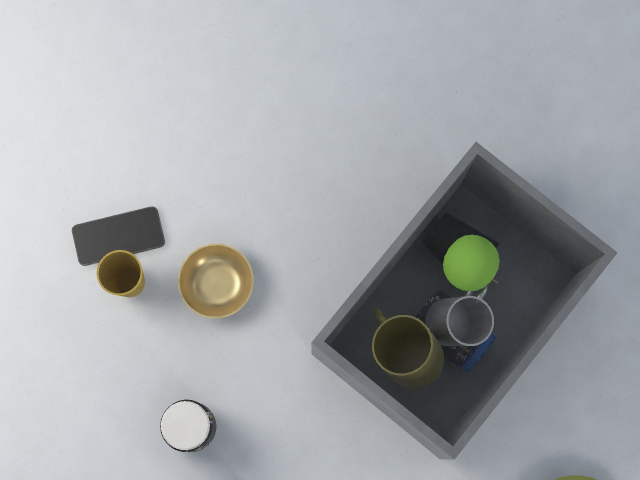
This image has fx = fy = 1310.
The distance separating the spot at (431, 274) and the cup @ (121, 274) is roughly 0.5 m.
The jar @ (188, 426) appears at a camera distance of 2.0 m.
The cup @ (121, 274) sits 2.1 m from the camera.
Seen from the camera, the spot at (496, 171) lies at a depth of 1.9 m.
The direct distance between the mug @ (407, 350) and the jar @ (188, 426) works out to 0.3 m.
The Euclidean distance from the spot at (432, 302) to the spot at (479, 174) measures 0.2 m.
